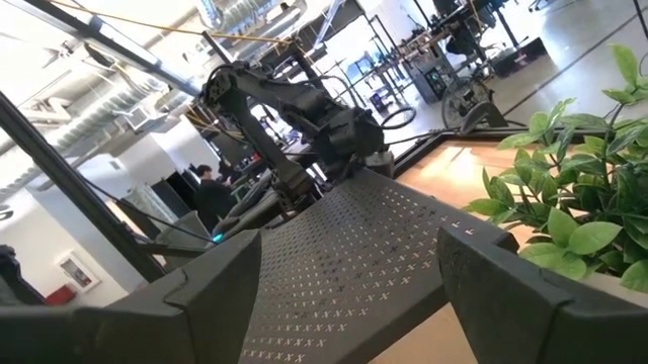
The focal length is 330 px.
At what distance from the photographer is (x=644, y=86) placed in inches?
6.61

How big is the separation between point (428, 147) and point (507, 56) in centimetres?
400.2

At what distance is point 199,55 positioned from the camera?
4506 mm

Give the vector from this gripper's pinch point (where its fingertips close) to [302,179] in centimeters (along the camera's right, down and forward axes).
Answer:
(-5.3, -3.0, 62.7)

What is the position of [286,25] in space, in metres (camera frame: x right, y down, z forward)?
(-0.503, -2.271, 4.669)

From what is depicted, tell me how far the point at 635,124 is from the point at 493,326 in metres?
0.18

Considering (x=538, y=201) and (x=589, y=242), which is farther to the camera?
(x=538, y=201)

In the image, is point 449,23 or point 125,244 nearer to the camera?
point 125,244

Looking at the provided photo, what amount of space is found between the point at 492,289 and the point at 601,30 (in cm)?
448.0

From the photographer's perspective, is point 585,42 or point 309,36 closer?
point 585,42

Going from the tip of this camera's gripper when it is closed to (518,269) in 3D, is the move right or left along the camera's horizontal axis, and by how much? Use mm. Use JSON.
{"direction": "right", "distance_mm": 35}

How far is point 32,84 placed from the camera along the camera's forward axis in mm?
3518

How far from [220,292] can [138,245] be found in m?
0.76

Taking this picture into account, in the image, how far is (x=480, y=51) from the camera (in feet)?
13.77

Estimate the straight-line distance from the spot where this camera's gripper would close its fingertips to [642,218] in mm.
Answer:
168

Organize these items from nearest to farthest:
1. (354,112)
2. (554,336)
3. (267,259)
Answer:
(554,336) → (267,259) → (354,112)

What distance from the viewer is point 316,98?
547 mm

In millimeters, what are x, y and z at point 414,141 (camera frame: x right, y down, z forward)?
(253, -118, 887)

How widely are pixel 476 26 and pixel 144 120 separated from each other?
15.500 feet

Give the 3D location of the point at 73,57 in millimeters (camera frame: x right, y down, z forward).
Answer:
(-2749, -1415, 3600)

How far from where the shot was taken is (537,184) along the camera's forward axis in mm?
223

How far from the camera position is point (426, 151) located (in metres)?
0.80

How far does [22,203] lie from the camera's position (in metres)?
4.32

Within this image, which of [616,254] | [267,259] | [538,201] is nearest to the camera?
[616,254]

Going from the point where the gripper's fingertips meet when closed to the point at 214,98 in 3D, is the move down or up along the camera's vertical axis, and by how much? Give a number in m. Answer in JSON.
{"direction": "up", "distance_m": 0.194}

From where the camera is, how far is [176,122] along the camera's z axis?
479.0cm

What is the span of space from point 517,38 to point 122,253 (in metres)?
5.06
